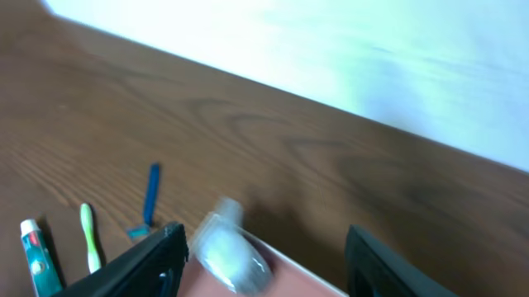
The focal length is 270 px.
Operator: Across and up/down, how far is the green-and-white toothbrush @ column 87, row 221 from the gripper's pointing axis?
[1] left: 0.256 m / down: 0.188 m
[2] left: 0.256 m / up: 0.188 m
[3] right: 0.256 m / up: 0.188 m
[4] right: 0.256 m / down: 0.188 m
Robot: [1] left: 0.256 m / down: 0.188 m
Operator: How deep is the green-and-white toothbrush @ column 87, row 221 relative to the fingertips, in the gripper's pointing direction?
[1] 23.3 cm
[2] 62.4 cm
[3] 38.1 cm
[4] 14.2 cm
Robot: [1] 23.3 cm
